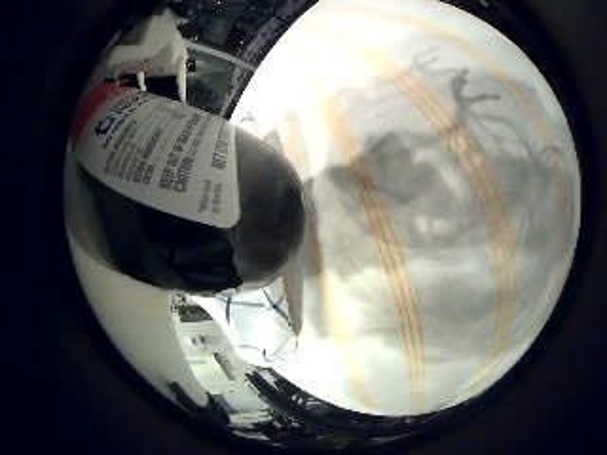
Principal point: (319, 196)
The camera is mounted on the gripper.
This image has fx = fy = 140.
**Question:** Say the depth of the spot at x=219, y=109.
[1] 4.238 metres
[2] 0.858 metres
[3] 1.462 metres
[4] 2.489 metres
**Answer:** 4

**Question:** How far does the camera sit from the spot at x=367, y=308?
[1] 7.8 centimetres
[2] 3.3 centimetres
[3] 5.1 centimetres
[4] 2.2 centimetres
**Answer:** 1

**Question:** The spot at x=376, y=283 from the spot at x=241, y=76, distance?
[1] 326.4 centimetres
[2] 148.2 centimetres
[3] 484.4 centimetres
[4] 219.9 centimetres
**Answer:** 1

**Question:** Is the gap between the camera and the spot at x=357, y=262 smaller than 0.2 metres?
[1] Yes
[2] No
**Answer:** 1

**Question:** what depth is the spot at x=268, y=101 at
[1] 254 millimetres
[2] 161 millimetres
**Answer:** 1

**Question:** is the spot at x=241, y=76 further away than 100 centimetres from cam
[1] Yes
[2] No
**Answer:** 1

